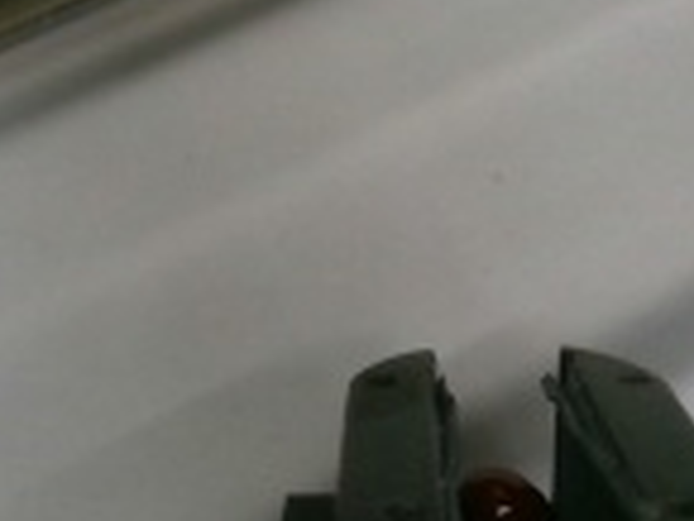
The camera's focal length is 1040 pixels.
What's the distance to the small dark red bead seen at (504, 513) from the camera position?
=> That's 9.0 cm.
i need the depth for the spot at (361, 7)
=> Close to 14.6 cm.
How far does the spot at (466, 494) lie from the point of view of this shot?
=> Close to 9.1 cm.
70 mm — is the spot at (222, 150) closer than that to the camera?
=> No
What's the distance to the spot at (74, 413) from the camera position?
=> 11.9 cm, roughly.
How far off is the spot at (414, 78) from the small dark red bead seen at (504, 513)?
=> Just about 6.8 cm.
